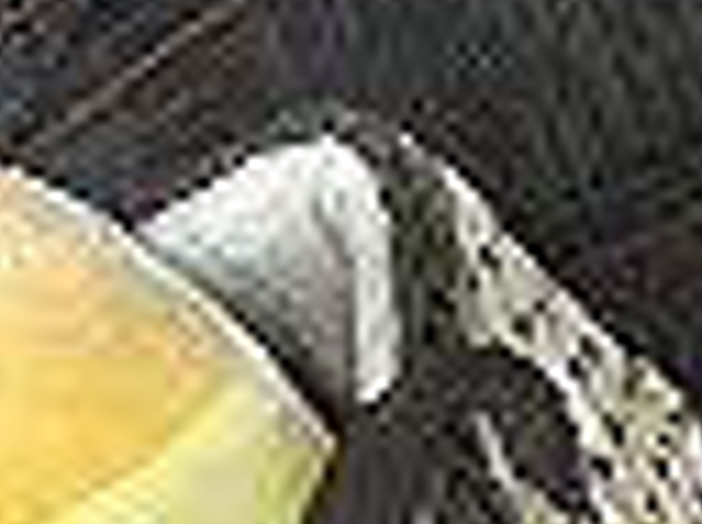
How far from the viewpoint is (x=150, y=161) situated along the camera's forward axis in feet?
2.525

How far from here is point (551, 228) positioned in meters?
0.588

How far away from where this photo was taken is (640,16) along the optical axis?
589mm

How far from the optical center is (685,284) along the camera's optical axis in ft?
1.788

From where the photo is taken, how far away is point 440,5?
658 millimetres

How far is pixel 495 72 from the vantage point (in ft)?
2.059

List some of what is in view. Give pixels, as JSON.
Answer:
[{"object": "yellow plush toy", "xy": [5, 518]}]

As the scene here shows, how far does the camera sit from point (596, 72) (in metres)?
0.595

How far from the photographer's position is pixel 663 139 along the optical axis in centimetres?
56.7

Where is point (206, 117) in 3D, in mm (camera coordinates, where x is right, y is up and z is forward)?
(-112, 110, 748)
